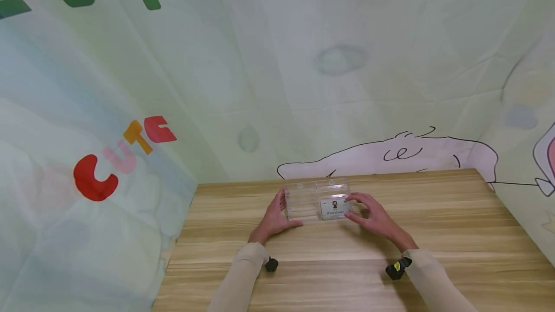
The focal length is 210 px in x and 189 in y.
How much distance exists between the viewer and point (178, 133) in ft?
1.985

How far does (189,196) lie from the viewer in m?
0.740

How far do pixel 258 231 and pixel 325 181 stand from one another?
0.255 meters

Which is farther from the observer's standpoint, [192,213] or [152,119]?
[192,213]

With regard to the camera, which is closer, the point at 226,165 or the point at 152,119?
the point at 152,119

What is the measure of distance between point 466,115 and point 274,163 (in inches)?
21.82

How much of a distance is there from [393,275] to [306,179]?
39.6 centimetres

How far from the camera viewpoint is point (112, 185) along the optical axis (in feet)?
1.503

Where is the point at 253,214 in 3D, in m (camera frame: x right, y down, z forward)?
(-0.104, 0.210, 0.682)

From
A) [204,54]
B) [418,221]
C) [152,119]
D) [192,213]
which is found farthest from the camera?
[192,213]

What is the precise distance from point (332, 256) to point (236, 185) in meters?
0.406

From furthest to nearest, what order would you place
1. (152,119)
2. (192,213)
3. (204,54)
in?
(192,213) > (152,119) > (204,54)

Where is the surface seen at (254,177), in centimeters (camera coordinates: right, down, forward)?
(-11.5, 8.6, 76.7)

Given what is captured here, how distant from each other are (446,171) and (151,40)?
92.1 cm

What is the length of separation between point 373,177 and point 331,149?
0.224m

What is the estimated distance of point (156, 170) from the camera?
0.596m

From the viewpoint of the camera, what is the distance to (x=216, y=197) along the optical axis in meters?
0.738

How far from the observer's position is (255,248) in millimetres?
519

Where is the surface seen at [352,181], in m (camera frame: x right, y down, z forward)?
(0.237, 0.100, 0.759)

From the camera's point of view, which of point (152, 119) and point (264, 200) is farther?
point (264, 200)

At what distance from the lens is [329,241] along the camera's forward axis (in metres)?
0.608

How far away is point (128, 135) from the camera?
0.506 meters

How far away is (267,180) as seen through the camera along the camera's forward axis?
77.7cm
